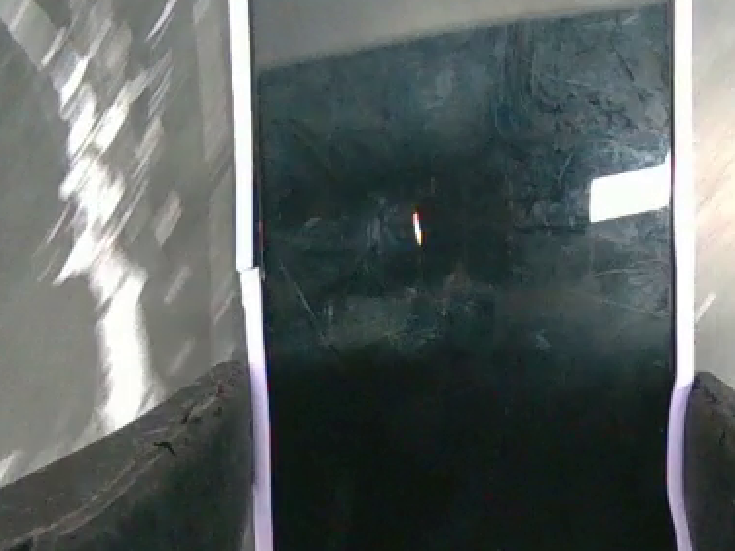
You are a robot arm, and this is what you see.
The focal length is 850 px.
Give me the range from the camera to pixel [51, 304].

The estimated depth of pixel [51, 304] from the camera is 165 mm.

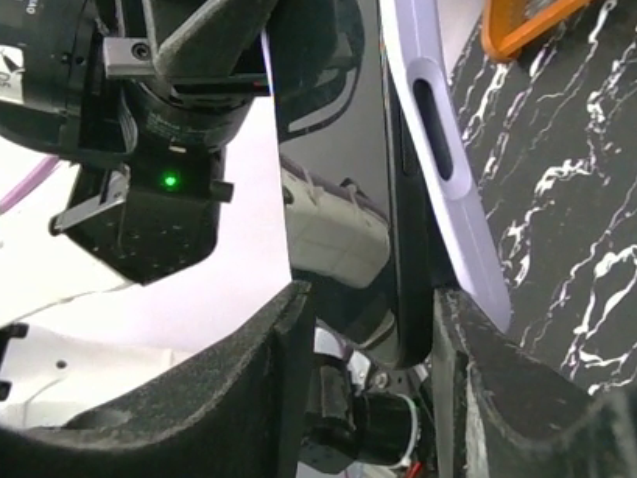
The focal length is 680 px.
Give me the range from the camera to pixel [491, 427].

The estimated depth of pixel [491, 427] from the camera is 68 mm.

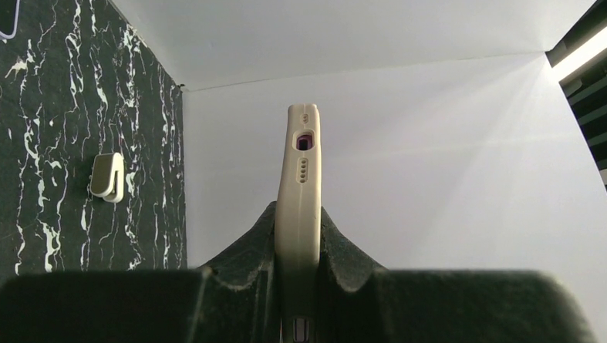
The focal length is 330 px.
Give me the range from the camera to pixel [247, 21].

The estimated depth of pixel [247, 21] from the camera is 666 mm.

